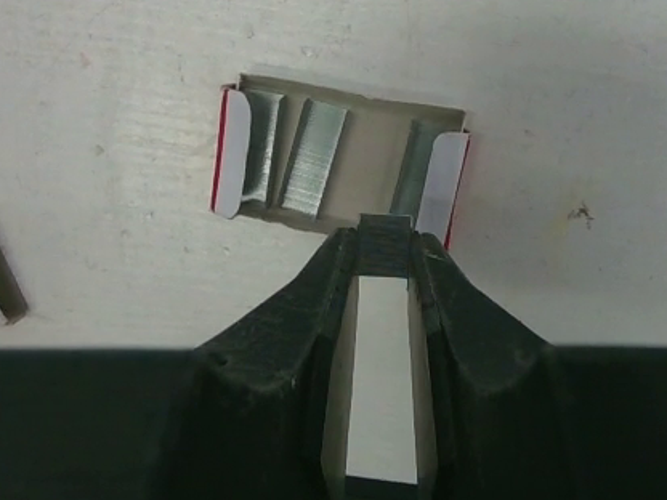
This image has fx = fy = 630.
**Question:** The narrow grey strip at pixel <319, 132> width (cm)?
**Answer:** Somewhere near 1.2 cm.

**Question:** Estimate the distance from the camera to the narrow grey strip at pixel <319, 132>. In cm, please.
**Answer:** I'd say 18.7 cm.

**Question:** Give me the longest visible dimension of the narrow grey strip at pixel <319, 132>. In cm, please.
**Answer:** Looks like 3.4 cm.

